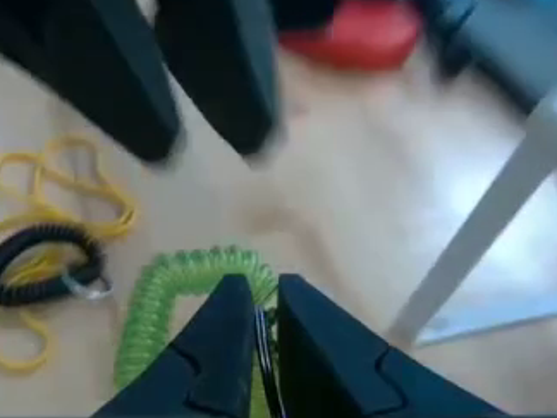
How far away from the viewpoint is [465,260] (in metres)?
0.234

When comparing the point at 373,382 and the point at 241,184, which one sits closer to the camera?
the point at 373,382

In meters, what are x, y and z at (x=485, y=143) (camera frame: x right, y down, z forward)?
(0.147, -0.047, 0.419)

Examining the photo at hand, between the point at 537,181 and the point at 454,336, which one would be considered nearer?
the point at 537,181

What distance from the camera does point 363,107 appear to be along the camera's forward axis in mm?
415

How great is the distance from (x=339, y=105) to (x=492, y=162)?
11.2 cm

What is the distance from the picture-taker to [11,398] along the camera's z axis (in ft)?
0.679

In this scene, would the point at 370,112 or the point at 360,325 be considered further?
the point at 370,112

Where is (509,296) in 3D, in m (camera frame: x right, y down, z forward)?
(0.123, 0.047, 0.314)

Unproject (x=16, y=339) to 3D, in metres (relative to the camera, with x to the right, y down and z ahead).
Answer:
(-0.110, 0.055, 0.224)

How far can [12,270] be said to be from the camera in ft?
0.798

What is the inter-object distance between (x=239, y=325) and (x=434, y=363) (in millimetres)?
213

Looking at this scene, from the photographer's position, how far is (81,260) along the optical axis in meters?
0.258

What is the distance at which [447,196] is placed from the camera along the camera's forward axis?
0.364 meters

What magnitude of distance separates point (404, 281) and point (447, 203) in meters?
0.079

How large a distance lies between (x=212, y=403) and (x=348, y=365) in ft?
0.064

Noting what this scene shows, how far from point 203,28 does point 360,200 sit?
0.228 m

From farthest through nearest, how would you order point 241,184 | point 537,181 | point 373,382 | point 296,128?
point 296,128 → point 241,184 → point 537,181 → point 373,382

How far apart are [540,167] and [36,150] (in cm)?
24.9

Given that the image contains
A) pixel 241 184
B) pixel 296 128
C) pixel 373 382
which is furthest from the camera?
pixel 296 128

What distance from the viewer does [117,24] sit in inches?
3.92

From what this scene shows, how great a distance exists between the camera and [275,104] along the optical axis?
11.4 centimetres

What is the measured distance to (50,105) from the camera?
0.334 m
